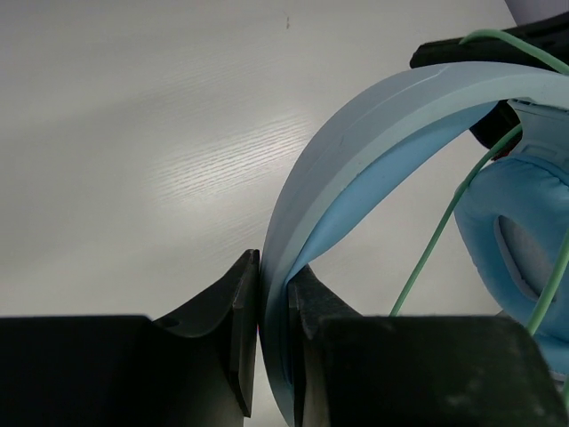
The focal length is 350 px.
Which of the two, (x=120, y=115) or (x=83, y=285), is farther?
(x=120, y=115)

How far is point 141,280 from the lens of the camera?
36.9 cm

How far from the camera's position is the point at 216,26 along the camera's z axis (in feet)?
1.47

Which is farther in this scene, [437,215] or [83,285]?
[437,215]

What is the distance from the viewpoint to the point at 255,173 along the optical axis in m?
0.43

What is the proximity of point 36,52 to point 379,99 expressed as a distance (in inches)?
16.90

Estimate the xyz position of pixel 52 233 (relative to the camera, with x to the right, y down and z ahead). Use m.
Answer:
(-0.238, 0.015, 0.350)

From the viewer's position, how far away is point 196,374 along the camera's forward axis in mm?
53

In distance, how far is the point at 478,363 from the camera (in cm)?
3.1

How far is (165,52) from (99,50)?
7.3 cm

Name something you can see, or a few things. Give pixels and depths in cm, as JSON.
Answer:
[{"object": "headband", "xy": [374, 116], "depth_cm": 9.9}]

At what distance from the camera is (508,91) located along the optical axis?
9.4cm

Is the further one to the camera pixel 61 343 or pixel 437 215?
pixel 437 215

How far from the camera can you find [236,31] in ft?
1.49

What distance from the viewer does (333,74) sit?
0.49 m

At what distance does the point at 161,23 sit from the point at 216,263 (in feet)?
0.99

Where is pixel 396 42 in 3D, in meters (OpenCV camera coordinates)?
(0.170, -0.275, 0.538)

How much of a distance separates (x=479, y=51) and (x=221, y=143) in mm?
293
